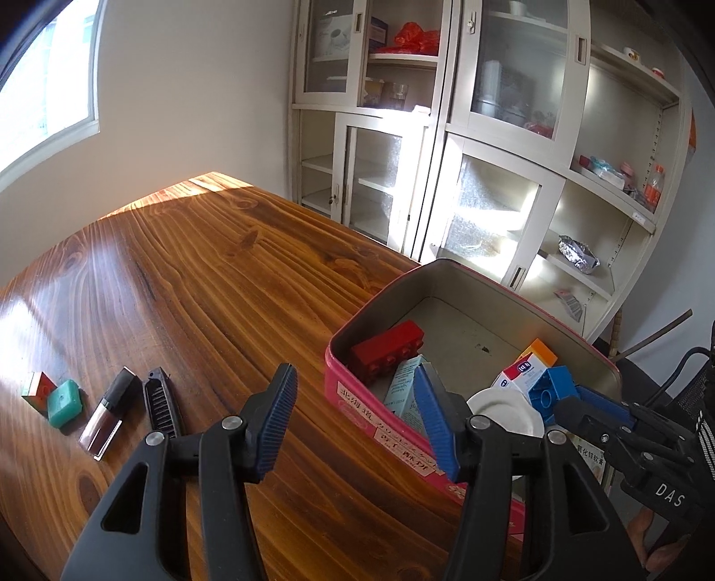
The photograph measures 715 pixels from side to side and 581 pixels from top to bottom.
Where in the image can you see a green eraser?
(66, 401)

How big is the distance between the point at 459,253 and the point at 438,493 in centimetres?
101.4

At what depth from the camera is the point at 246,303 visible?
11.03 inches

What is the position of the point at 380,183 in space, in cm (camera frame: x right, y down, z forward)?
(12.2, -51.4, 115.0)

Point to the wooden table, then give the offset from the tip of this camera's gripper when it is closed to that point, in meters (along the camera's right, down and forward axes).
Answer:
(201, 277), offset (-0.188, -0.060, 0.174)

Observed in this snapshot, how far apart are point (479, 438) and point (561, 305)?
125.1 cm

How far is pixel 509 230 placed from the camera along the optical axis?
0.85 m

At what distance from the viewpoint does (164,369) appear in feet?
0.67

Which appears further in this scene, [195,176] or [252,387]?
[195,176]

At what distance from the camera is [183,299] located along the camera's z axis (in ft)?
0.90

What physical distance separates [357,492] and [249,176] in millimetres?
1451

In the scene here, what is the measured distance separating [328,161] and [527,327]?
1.48 metres

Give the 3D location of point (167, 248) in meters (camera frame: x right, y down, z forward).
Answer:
(-0.287, -0.078, 0.351)

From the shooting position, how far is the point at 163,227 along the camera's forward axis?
15.69 inches

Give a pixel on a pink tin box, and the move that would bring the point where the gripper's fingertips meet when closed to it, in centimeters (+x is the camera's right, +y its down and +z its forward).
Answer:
(380, 425), offset (1.7, 4.5, 2.8)

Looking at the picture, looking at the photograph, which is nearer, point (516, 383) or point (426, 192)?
point (516, 383)

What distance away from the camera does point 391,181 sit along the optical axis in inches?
42.83

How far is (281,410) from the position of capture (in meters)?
0.09

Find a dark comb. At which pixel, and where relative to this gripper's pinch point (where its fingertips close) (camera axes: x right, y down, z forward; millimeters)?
(161,402), offset (-153, 49, 38)

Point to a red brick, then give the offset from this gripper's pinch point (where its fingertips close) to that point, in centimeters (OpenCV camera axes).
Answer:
[389, 351], offset (2.8, 0.6, 7.6)

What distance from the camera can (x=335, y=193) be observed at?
1.28 m

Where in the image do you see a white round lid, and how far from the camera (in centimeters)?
(505,409), 15.2 centimeters

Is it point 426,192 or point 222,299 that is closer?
point 222,299
